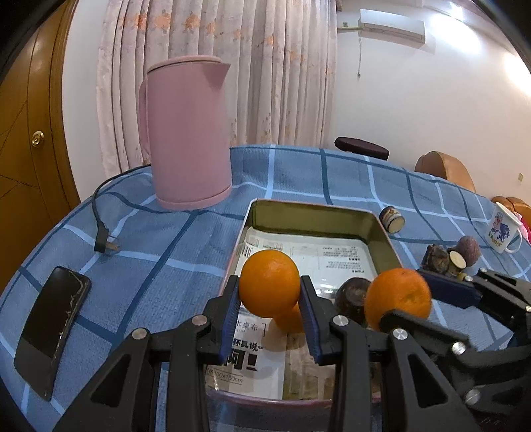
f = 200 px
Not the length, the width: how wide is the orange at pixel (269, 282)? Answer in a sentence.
I'd say 3.3 cm.
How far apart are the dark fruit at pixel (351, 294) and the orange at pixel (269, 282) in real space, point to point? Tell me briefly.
Best guess: 9.1 cm.
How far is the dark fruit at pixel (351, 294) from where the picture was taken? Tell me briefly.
15.4 cm, roughly.
